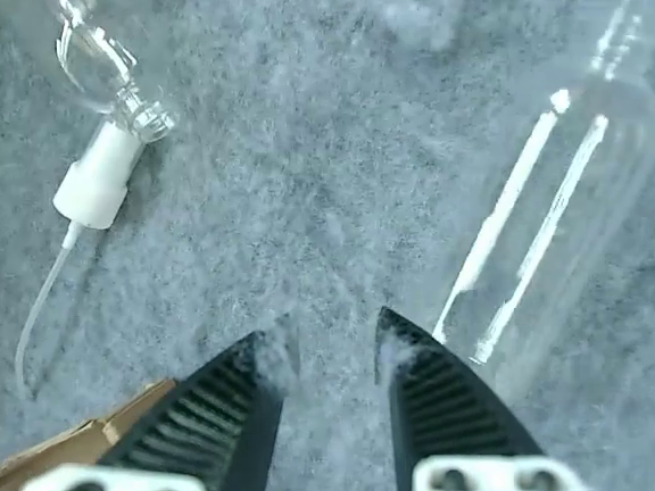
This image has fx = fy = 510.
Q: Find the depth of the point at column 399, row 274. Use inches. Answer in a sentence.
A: Seen from the camera, the point at column 399, row 274 lies at a depth of 7.0 in.
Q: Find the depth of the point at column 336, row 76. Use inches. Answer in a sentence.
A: Seen from the camera, the point at column 336, row 76 lies at a depth of 6.8 in.
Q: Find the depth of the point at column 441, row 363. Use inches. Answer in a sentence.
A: Seen from the camera, the point at column 441, row 363 lies at a depth of 4.4 in.
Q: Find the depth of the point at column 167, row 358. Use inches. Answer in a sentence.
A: Seen from the camera, the point at column 167, row 358 lies at a depth of 8.4 in.
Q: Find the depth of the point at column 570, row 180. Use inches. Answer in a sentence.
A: Seen from the camera, the point at column 570, row 180 lies at a depth of 6.2 in.
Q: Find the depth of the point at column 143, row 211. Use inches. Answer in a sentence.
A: Seen from the camera, the point at column 143, row 211 lies at a depth of 8.0 in.
